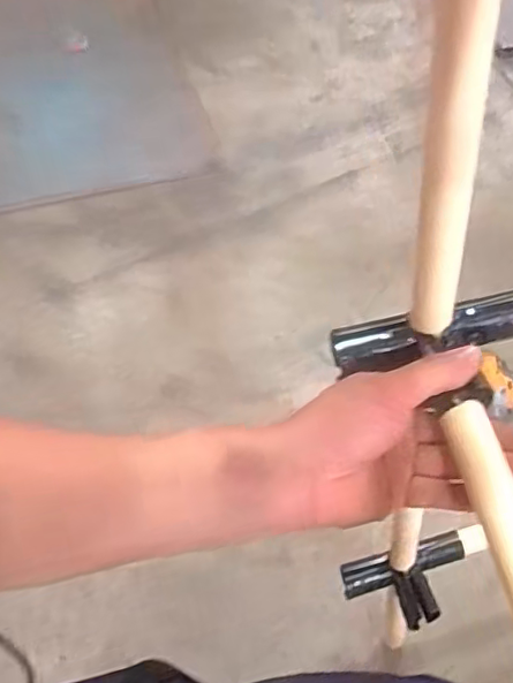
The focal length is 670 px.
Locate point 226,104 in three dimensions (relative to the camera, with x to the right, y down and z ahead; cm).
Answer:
(-5.9, -57.4, 173.4)

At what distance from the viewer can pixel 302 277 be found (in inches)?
51.64

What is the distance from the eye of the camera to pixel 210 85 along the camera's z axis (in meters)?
1.798

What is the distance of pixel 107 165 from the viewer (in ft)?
5.417

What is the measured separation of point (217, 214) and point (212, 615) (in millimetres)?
831

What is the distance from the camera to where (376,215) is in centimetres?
141.1

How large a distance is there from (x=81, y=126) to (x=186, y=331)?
2.410ft

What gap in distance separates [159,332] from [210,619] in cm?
54.3

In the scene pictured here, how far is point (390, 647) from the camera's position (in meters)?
0.831

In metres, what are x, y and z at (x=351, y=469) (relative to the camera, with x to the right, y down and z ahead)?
(0.053, 0.071, 0.363)

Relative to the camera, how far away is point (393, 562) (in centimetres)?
65.4

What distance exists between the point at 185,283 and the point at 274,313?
185mm

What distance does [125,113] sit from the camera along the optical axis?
1.740 metres

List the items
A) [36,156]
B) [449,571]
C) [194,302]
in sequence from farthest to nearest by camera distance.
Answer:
[36,156]
[194,302]
[449,571]

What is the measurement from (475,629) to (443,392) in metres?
0.614

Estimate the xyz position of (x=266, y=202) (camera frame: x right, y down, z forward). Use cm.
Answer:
(3.2, -29.3, 148.5)

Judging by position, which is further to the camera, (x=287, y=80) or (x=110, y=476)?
(x=287, y=80)

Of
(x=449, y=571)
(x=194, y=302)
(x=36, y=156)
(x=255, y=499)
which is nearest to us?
(x=255, y=499)

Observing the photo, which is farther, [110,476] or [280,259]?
[280,259]

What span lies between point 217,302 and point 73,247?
345 mm

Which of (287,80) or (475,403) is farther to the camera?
(287,80)

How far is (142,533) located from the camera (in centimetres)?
38.2

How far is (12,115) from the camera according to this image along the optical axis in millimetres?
1800
